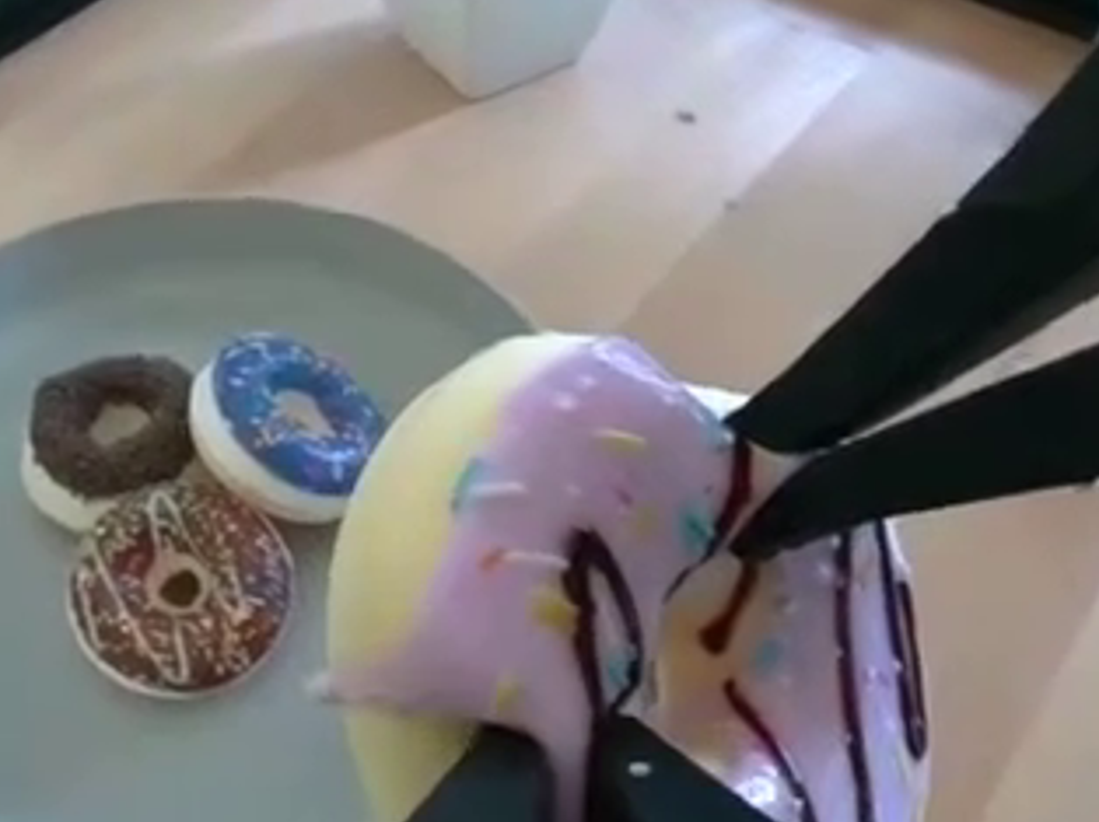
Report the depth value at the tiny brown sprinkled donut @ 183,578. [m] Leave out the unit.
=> 0.247
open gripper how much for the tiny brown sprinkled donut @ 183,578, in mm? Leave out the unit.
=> 47
